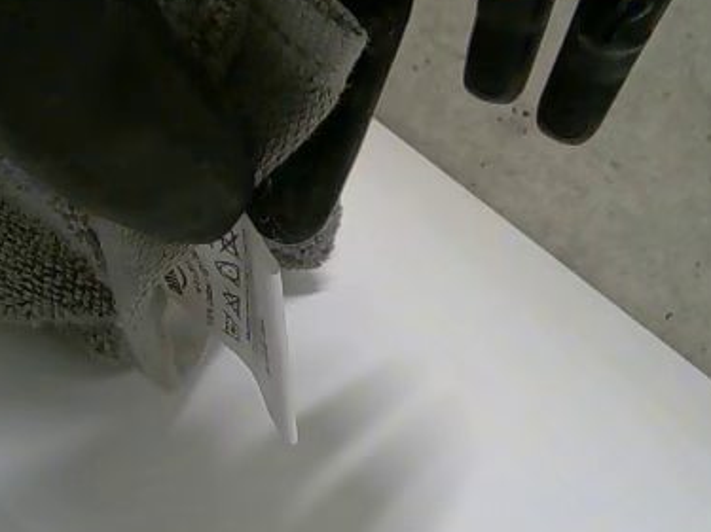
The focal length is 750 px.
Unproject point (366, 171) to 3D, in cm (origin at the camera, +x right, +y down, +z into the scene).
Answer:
(0.7, -7.0, 56.4)

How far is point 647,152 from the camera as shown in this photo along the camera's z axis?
598 millimetres

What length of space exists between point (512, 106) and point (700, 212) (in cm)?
16.4

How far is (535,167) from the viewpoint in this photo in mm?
634

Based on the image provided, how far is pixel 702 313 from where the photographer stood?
1.959 ft

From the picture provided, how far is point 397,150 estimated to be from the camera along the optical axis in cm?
63.0

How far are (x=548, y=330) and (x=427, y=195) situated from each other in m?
0.143

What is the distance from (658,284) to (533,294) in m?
0.128

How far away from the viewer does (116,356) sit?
299 mm

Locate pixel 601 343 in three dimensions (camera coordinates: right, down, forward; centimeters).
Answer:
(16.9, 5.4, 53.5)

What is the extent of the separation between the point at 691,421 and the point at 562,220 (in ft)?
0.622

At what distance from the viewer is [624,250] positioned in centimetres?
61.4

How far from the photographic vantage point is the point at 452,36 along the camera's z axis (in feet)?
2.126

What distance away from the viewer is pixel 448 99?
656 mm
